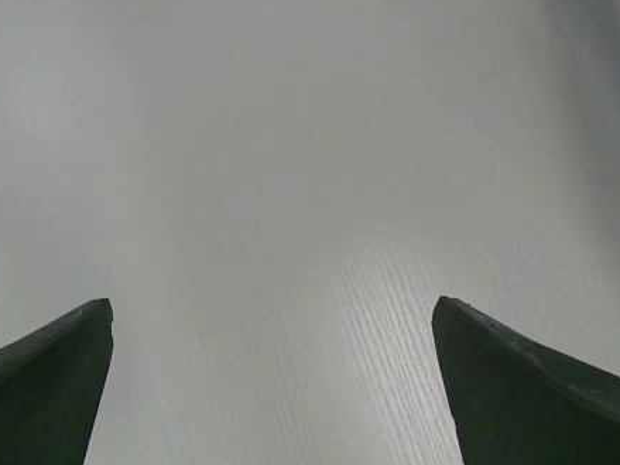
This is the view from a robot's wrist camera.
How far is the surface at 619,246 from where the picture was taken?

Looks like 17.3 inches.

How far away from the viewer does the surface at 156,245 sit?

It's roughly 14.5 inches from the lens.

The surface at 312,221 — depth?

About 15.5 inches.

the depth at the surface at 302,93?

It's roughly 16.0 inches from the lens.

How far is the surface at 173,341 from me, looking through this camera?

Roughly 14.2 inches.

